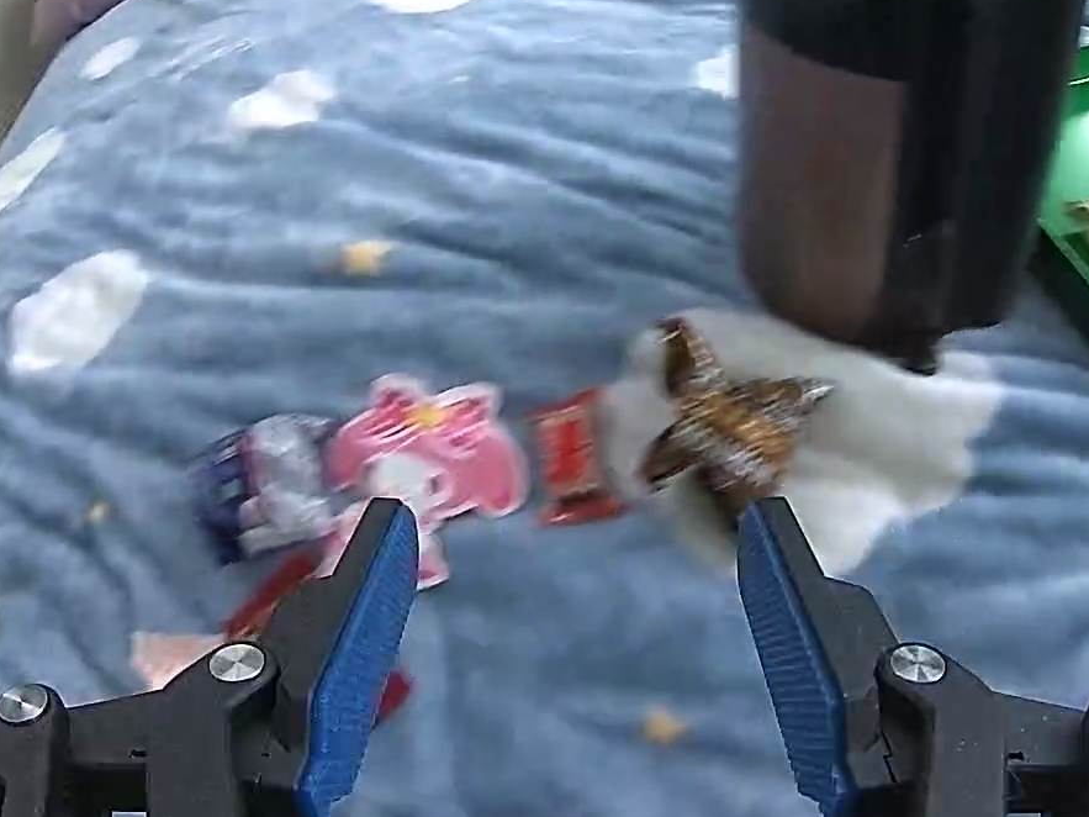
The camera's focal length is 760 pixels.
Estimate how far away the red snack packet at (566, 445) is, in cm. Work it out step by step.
True span ~ 5.5 cm
Edge pixels: (558, 403), (582, 521)
Span in the image = sqrt((582 - 558)**2 + (521 - 403)**2) = 120 px
Depth = focal length * true span / span in the image = 760 * 5.5 / 120 = 34.8 cm
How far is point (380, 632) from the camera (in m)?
0.095
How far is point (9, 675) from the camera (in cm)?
30.6
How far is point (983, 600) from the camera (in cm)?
25.4
